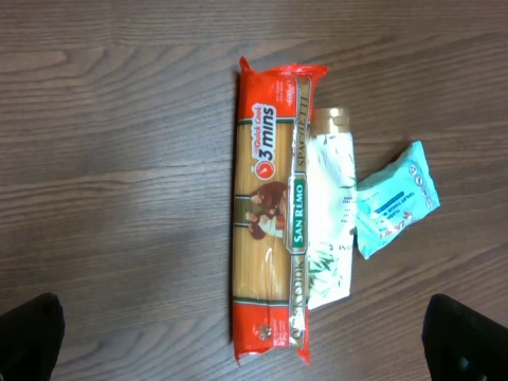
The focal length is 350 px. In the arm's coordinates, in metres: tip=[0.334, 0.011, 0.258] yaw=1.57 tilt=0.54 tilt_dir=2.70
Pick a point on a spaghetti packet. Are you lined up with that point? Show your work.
Spaghetti packet: at (270, 201)
Spot straight below the gripper: (172, 229)
Error right in the picture ≈ 0.091 m
Error up in the picture ≈ 0.030 m
Picture right, in the arm's axes = (cos(yaw), sin(yaw)) = (cos(1.57), sin(1.57)) = (0.001, 1.000)
Picture up, in the arm's axes = (-sin(yaw), cos(yaw)) = (-1.000, 0.001)
Move = error right × picture right + error up × picture up = 0.091 × (0.001, 1.000) + 0.030 × (-1.000, 0.001) = (-0.030, 0.091) m
Goal = tip + move = (0.334, 0.011) + (-0.030, 0.091) = (0.304, 0.102) m
Length of the move = √((-0.030)² + 0.091²) = 0.096 m
Lined up (within 0.02 m)? 0.096 ≥ 0.02, so no
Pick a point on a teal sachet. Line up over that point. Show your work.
Teal sachet: at (395, 201)
Spot straight below the gripper: (172, 229)
Error right in the picture ≈ 0.246 m
Error up in the picture ≈ 0.031 m
Picture right, in the arm's axes = (cos(yaw), sin(yaw)) = (cos(1.57), sin(1.57)) = (0.001, 1.000)
Picture up, in the arm's axes = (-sin(yaw), cos(yaw)) = (-1.000, 0.001)
Move = error right × picture right + error up × picture up = 0.246 × (0.001, 1.000) + 0.031 × (-1.000, 0.001) = (-0.031, 0.246) m
Goal = tip + move = (0.334, 0.011) + (-0.031, 0.246) = (0.303, 0.257) m
Length of the move = √((-0.031)² + 0.246²) = 0.248 m
Lined up before moving (within 0.02 m)? 0.248 ≥ 0.02, so no
